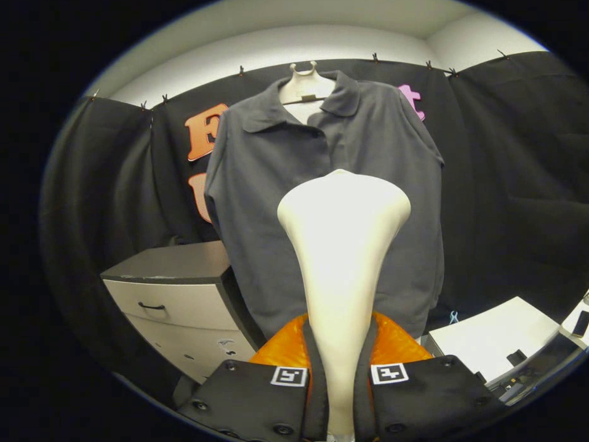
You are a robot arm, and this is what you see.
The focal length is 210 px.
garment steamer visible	Yes
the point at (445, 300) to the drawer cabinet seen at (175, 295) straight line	142.8cm
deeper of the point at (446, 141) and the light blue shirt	Light blue shirt not visible
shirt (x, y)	(283, 181)
